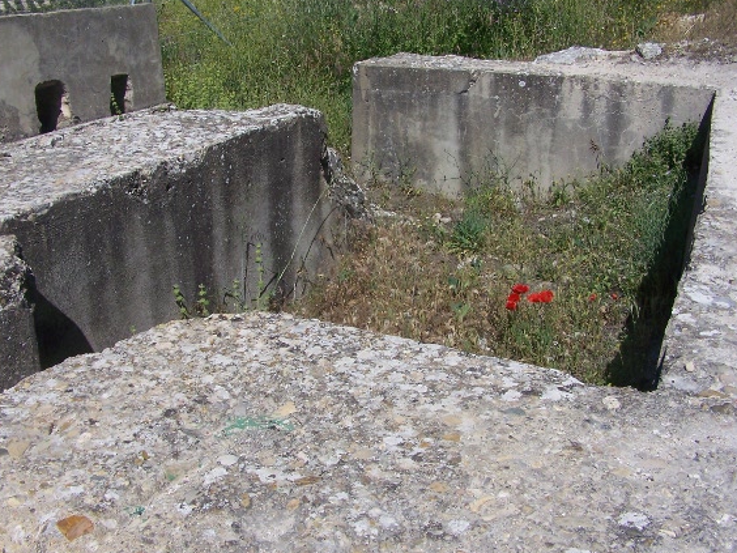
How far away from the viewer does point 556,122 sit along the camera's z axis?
6136 mm

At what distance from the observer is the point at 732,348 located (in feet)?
7.66

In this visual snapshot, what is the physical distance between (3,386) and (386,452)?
50.5 inches

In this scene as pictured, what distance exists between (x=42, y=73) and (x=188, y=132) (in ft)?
7.95

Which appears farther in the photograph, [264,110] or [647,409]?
[264,110]

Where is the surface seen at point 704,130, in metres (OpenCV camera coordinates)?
(2.28, -0.99, 5.58)

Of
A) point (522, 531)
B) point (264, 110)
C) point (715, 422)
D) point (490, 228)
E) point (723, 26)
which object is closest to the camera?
point (522, 531)

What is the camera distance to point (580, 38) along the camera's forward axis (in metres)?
7.85

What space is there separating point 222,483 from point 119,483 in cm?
23

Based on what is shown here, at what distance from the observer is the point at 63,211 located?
3039 mm

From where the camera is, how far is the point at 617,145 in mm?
5979

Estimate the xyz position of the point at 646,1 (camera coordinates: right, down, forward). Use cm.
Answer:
(274, -271, 809)

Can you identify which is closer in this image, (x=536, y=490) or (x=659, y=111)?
(x=536, y=490)

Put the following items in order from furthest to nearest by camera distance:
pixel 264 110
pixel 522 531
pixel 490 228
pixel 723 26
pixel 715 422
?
pixel 723 26
pixel 490 228
pixel 264 110
pixel 715 422
pixel 522 531

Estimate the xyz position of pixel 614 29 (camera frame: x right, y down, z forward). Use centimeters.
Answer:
(239, -240, 794)

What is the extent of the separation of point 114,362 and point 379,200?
4.52m

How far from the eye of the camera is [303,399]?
2110 mm

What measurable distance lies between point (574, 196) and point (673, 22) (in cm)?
288

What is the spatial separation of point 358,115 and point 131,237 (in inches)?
148

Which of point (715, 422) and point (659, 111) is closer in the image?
point (715, 422)

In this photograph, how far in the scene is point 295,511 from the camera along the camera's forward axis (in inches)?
67.5

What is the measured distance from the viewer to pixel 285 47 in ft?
26.9

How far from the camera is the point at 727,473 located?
1811 mm
